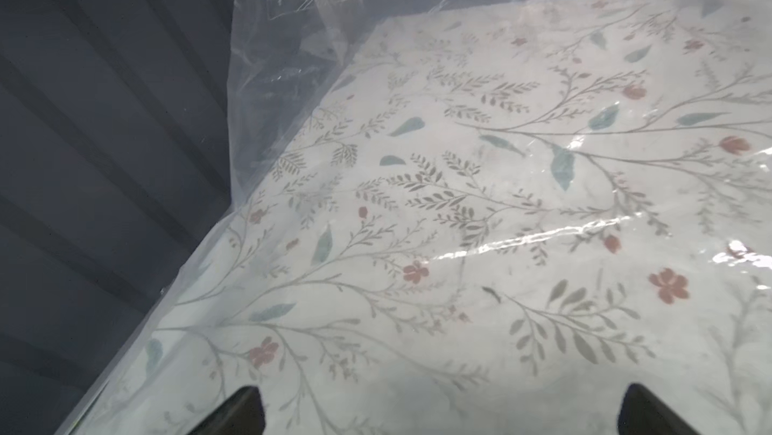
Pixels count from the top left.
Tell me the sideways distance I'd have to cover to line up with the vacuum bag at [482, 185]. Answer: right: 2.9 centimeters
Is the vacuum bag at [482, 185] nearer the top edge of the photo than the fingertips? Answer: yes
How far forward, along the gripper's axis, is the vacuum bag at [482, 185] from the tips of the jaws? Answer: 15.4 centimeters
